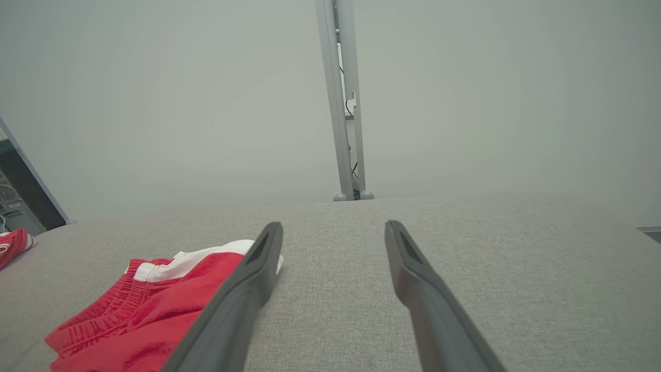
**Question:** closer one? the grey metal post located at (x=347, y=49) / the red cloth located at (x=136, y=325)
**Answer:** The red cloth.

